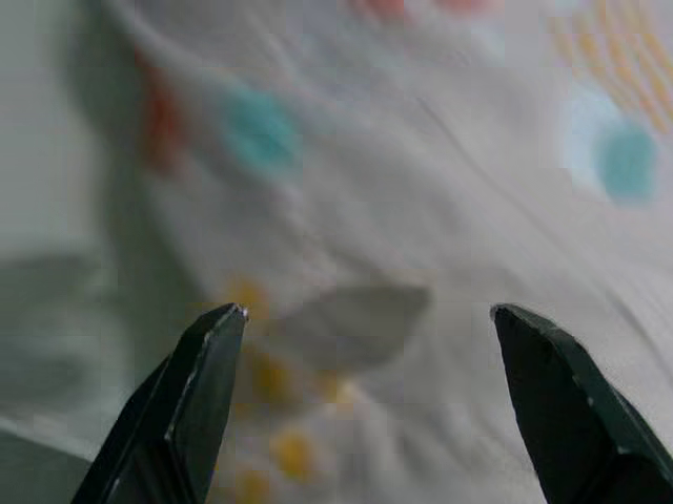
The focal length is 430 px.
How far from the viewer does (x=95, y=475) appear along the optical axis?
65 millimetres

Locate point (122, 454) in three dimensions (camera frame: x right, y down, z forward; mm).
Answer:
(-34, 32, 67)

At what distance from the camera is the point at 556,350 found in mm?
84

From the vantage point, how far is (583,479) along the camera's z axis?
0.075 meters

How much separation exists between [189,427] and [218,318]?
1.09 inches

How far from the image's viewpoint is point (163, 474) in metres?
0.072

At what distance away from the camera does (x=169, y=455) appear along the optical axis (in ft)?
0.228

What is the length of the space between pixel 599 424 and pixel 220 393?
74mm

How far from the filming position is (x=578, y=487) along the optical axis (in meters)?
0.077

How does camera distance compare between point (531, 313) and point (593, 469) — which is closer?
point (593, 469)

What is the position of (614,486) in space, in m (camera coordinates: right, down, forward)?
(0.046, 0.040, 0.071)

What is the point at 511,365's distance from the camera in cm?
10.5

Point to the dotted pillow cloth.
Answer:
(421,210)

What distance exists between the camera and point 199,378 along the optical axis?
81 millimetres

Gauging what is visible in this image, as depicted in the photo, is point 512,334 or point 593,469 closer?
point 593,469
